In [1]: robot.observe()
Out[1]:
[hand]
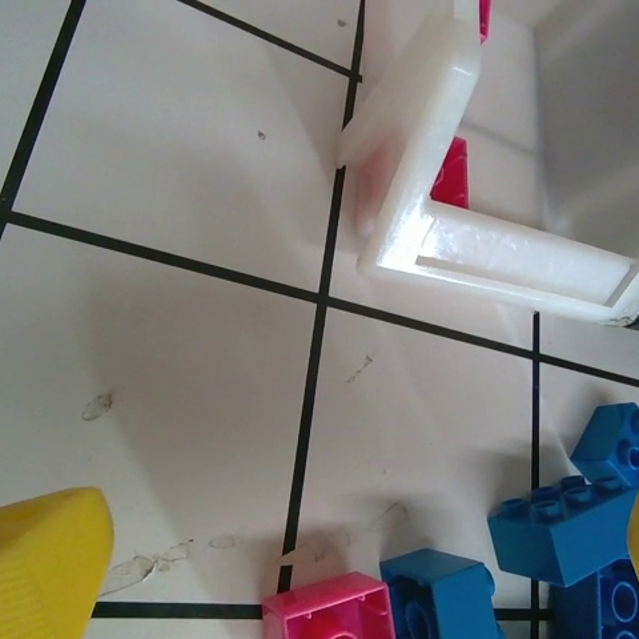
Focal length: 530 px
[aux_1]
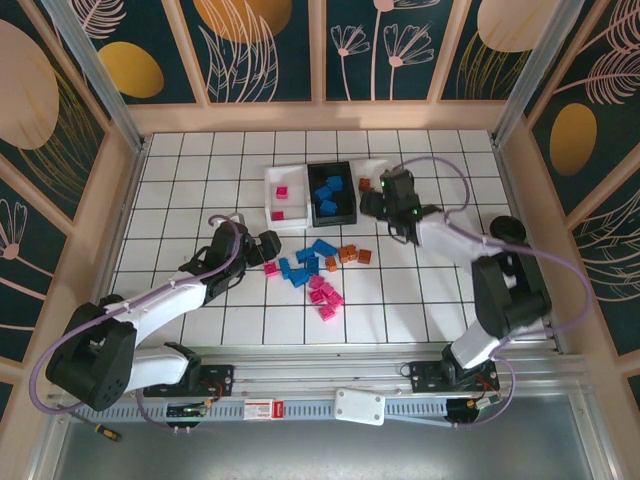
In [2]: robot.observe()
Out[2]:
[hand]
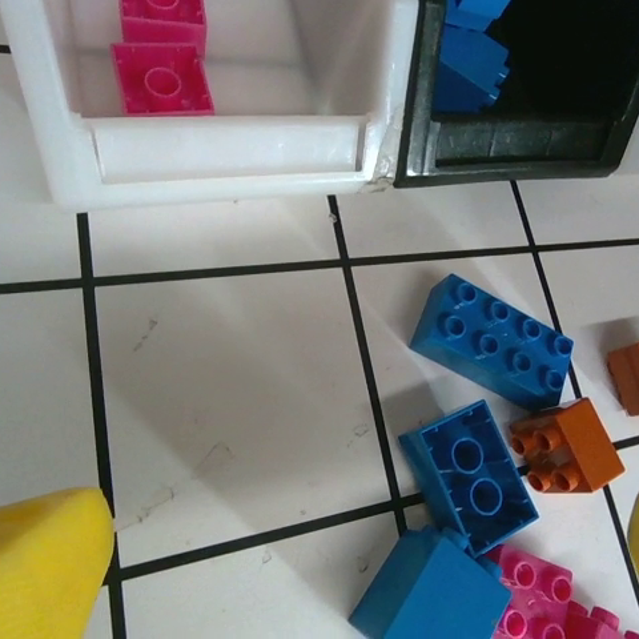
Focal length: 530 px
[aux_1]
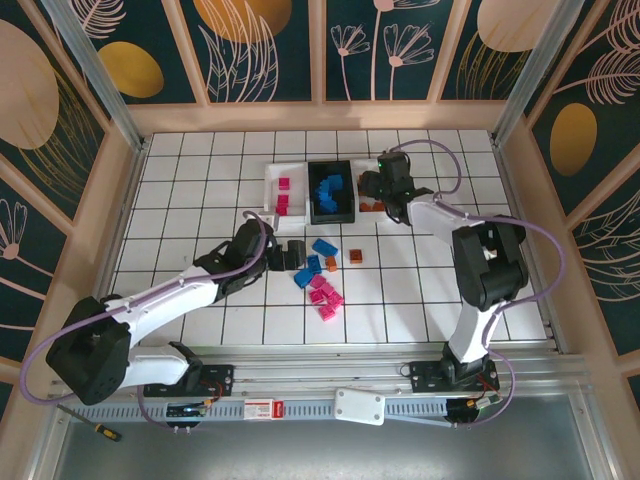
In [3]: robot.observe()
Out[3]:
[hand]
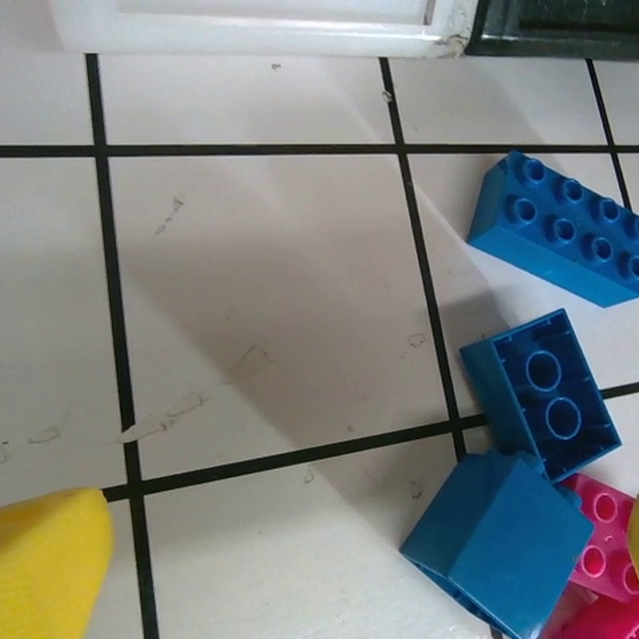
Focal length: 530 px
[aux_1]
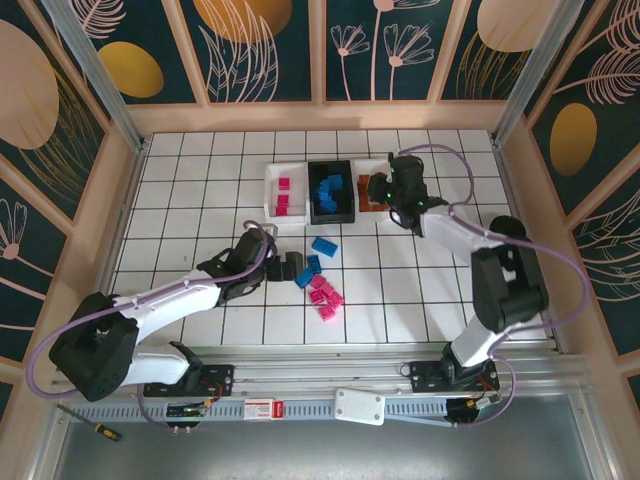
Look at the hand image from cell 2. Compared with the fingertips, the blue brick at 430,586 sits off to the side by 20 mm right.
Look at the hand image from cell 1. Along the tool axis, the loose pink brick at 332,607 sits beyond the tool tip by 25 mm.
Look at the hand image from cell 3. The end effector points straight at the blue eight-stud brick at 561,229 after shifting 67 mm right and 20 mm up.
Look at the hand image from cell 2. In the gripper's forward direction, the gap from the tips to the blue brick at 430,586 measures 43 mm.
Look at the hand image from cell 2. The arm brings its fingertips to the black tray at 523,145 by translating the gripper 68 mm right, 40 mm up and 169 mm forward.
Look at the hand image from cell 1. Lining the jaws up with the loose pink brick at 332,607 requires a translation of 9 mm left and 62 mm down.
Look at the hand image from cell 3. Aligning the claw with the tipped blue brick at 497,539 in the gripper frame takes 35 mm right and 42 mm down.
